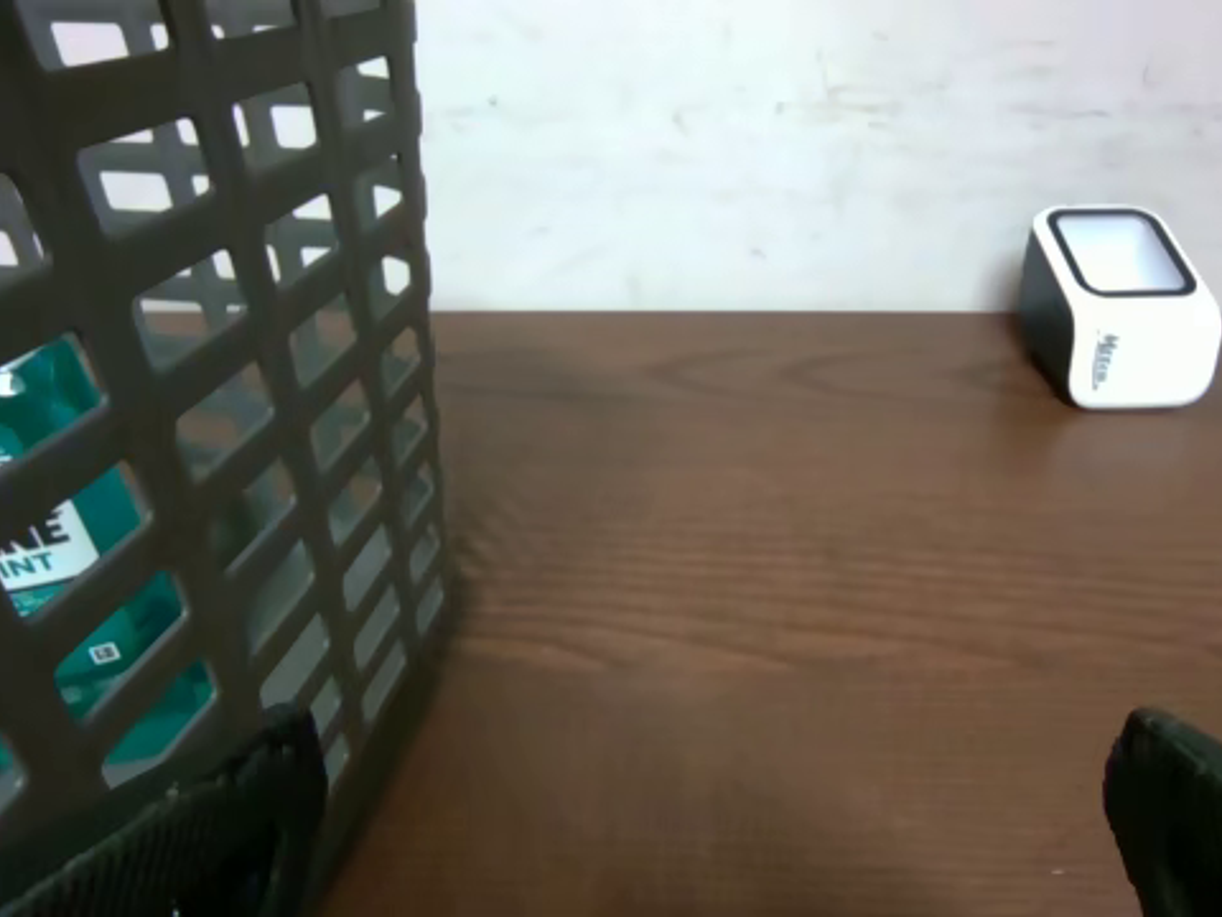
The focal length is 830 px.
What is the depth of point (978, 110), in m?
0.54
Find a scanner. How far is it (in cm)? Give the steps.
Pixel: (1118, 306)
Opposite edges: (1014, 308), (1218, 308)
Size in the image = 1218 - 1014 = 204 px
Actual size ≈ 12.0 cm
Depth = focal length * actual size / size in the image = 830 * 12.0 / 204 = 48.8 cm
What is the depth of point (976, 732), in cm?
29.5
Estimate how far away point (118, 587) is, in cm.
13.6
